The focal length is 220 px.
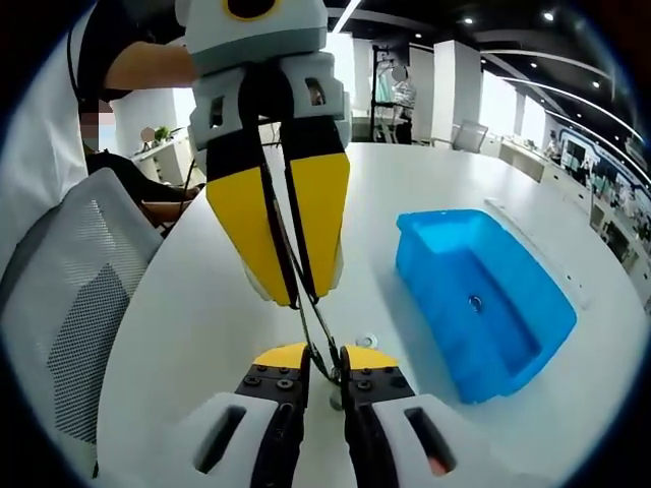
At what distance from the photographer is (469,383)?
9.4 centimetres

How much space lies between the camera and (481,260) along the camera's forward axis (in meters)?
0.198

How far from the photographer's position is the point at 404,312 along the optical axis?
0.538 ft

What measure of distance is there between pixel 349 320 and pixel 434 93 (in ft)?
15.238

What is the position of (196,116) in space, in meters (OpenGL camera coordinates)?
(-0.061, 0.062, -0.072)

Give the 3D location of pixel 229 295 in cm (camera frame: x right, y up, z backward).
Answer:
(-9.0, -4.3, -18.1)

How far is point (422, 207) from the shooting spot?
302 millimetres

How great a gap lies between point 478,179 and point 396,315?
0.496 meters

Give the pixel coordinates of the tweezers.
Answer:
(332,346)

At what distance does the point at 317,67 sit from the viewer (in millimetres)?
83

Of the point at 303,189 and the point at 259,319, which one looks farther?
the point at 259,319

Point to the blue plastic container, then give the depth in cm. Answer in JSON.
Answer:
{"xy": [431, 306], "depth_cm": 14.5}

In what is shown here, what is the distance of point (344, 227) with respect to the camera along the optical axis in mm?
263

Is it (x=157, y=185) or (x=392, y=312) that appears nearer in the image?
(x=392, y=312)

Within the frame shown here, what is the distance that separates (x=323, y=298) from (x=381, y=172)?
0.341 m

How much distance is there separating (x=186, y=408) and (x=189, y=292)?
117 mm

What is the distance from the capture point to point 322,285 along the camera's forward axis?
0.065 m

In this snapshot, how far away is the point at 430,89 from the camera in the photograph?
3059 mm

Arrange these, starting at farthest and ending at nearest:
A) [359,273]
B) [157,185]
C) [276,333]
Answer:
[157,185] > [359,273] > [276,333]
